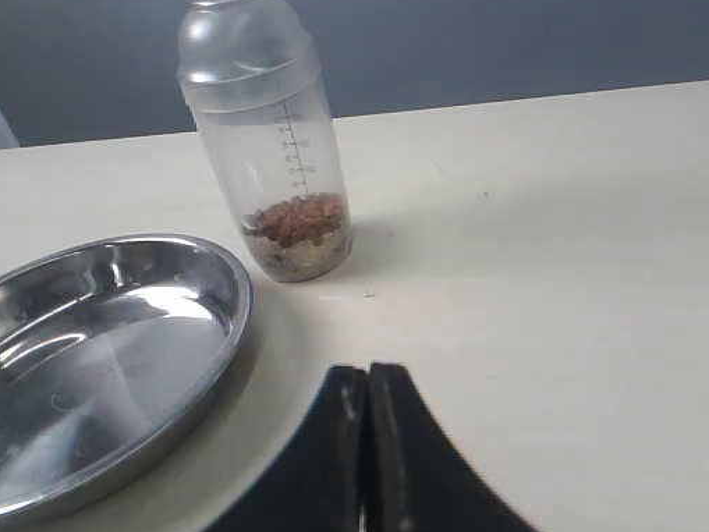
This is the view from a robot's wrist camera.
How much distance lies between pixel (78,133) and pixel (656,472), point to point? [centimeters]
112 centimeters
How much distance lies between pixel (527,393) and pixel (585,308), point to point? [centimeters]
7 centimeters
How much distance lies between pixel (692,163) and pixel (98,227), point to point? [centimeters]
45 centimeters
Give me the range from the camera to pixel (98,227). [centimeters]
56 centimeters
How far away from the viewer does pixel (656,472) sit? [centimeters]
29 centimeters
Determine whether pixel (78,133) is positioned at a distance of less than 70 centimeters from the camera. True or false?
False
